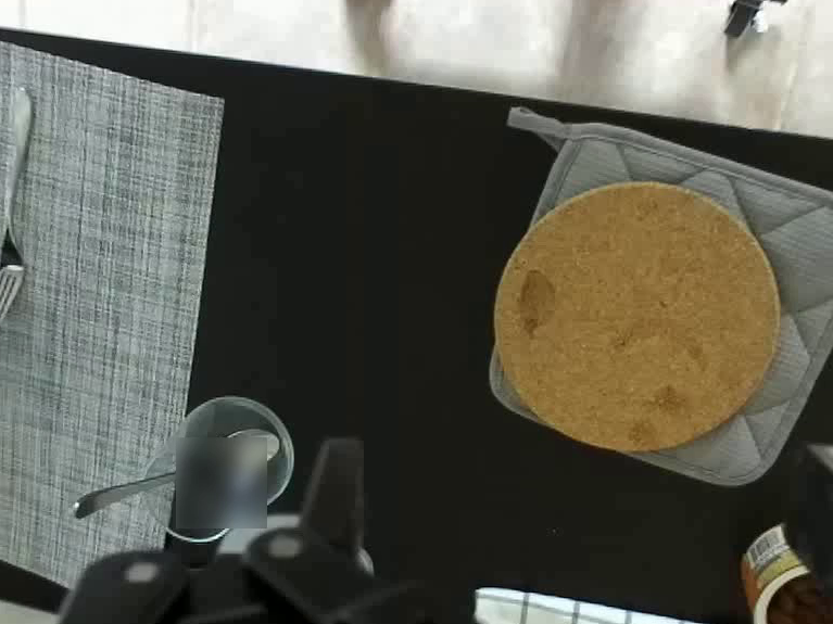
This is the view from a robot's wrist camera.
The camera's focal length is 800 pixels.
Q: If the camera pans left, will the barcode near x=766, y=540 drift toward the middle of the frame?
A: no
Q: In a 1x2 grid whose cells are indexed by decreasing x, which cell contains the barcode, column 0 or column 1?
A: column 0
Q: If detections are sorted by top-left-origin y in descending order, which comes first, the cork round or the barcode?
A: the barcode
